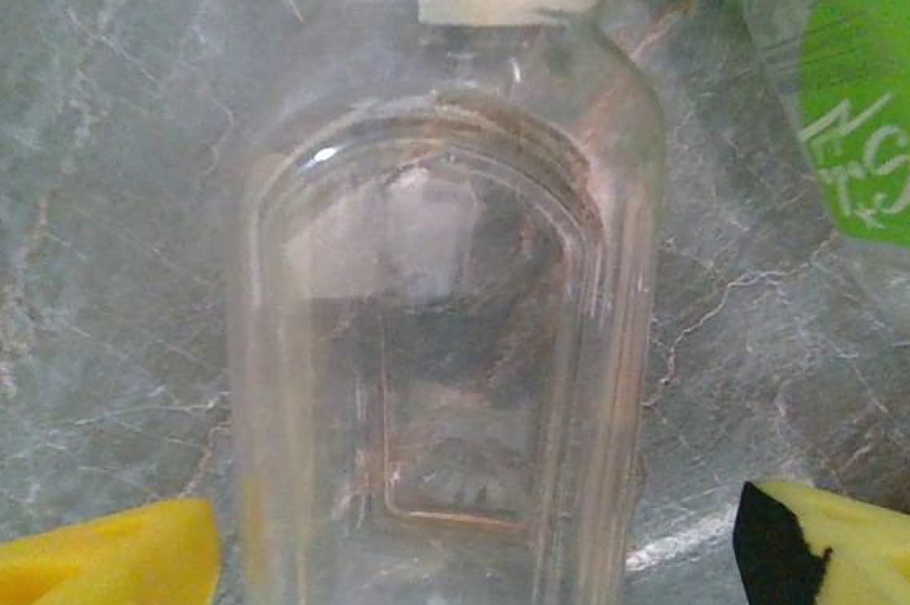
**Question:** The green-labelled bottle located at (872, 104) — how far ahead of the fingertips along the approach axis?
**Answer:** 13 millimetres.

**Question:** how much do i slide the jaws over and up or down so they're lined up on the green-labelled bottle located at (872, 104)
A. 51 millimetres to the right, 58 millimetres up B. 51 millimetres to the right, 58 millimetres down C. 51 millimetres to the left, 58 millimetres down D. 51 millimetres to the left, 58 millimetres up
**Answer:** A

